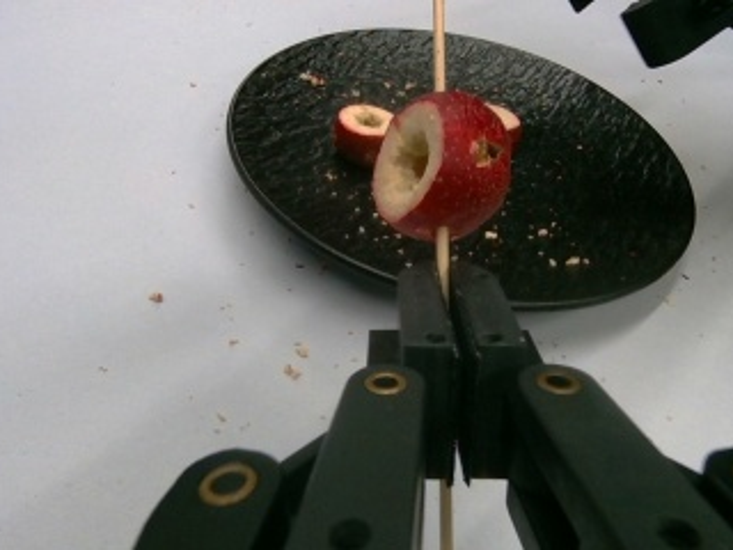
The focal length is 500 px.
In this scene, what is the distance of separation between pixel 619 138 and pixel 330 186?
15.4 cm

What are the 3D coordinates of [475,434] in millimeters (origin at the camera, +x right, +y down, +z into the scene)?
(17, 25, 77)

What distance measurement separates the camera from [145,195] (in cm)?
20.6

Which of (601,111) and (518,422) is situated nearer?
(518,422)

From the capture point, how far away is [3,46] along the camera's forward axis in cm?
27.1

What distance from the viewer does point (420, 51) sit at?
0.940 feet

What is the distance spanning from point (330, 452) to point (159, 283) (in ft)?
0.45

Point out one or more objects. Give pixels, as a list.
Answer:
- thin wooden skewer (438,44)

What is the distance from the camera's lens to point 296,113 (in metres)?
0.23

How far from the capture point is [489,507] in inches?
5.20

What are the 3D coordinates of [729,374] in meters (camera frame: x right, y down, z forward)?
(0.134, 0.037, 0.175)

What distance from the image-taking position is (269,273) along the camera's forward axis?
0.18 m

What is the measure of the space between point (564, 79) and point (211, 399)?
0.834 ft

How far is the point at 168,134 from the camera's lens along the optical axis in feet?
0.77

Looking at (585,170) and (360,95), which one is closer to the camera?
(585,170)

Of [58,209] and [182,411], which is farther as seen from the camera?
[58,209]

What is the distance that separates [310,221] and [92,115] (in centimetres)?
13.8

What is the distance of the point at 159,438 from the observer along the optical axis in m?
0.14
